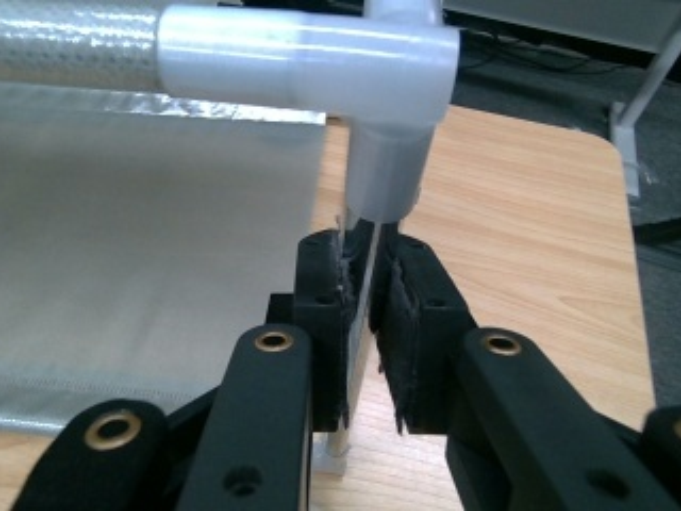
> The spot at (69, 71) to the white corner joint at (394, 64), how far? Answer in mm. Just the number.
48
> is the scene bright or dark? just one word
bright
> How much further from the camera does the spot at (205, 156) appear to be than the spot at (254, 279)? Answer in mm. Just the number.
65
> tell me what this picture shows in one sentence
a black two-fingered gripper has its jaws around a thin upright pole below a white pipe joint, with a wood-look table and a silvery sheet behind it.
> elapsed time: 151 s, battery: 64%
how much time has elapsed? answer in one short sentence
151 seconds have elapsed.
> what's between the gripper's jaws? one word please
pole
